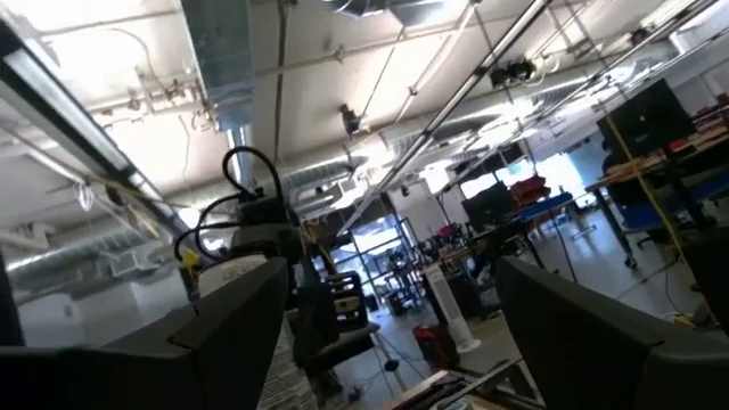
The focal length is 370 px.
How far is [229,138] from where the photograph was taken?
3.345 m

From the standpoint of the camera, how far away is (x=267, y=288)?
0.088 metres

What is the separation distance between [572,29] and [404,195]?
2.936 m

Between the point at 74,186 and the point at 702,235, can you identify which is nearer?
the point at 702,235

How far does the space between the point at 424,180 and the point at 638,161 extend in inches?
121.46

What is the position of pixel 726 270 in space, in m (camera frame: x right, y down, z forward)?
(1.797, 0.311, 1.810)

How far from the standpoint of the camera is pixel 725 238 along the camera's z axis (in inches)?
70.21

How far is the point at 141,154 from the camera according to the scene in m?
3.138

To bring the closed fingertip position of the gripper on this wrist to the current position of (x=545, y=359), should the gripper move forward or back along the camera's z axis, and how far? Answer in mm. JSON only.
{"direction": "back", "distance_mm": 25}

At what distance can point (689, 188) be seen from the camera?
2842 millimetres

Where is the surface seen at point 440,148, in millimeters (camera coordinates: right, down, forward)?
(1155, -866, 5458)

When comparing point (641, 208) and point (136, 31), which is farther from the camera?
point (641, 208)

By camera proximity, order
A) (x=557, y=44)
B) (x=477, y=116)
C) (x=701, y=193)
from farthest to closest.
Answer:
(x=477, y=116) → (x=557, y=44) → (x=701, y=193)

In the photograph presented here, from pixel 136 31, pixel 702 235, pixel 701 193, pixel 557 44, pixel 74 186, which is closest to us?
pixel 702 235

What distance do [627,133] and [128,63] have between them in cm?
345.2

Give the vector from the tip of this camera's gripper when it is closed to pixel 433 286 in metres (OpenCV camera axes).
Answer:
(0.716, 0.783, 3.650)

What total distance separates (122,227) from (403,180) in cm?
367.3

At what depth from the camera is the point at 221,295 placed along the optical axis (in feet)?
0.257

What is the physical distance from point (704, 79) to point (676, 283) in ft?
9.614

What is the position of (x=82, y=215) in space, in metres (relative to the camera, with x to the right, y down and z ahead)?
(-2.809, 0.084, 3.689)

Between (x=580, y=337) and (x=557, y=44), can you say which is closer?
(x=580, y=337)

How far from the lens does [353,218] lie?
5611 mm

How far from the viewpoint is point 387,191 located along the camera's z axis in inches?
222.71

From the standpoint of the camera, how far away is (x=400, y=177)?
18.342 ft

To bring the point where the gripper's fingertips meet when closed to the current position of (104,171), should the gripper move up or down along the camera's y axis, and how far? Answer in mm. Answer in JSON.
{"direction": "up", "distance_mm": 220}

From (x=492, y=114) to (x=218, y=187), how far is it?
3.816 meters

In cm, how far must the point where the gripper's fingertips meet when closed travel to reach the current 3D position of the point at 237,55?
245.0
